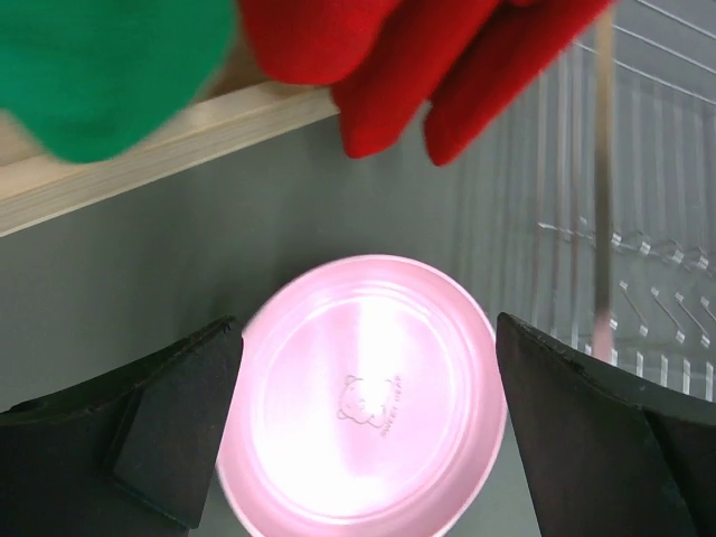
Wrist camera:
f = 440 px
Camera-to-rack at x=625, y=246 range?
43.7 cm.
Straight-line distance, the pink plate at x=363, y=408 to the rack at x=625, y=246?
32.0 cm.
What's the camera depth reading for the pink plate at x=363, y=408?
30.3 cm.
Need the farther of the surface at x=605, y=303 and the surface at x=82, y=398 from the camera.
The surface at x=605, y=303.
the depth at the surface at x=256, y=367?
26.8 cm.
